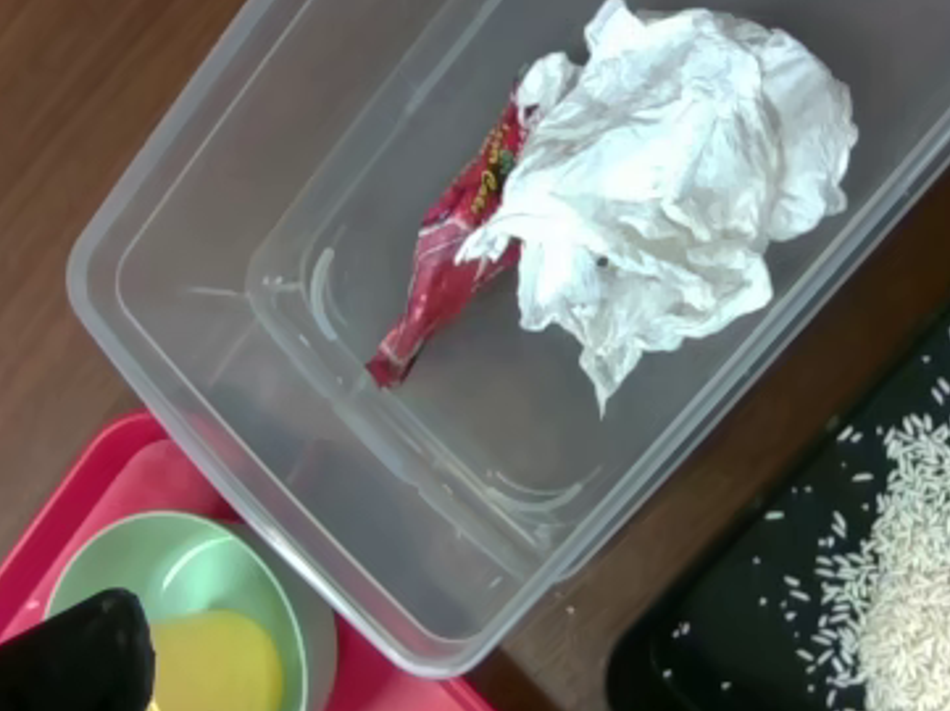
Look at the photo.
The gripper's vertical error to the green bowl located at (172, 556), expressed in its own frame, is 6.2 in down.
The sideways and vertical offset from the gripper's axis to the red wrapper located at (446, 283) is 1.7 in to the left and 2.0 in down.
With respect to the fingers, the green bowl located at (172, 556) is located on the left.
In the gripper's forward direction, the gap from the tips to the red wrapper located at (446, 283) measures 9.2 in.
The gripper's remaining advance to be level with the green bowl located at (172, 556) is 7.8 in.
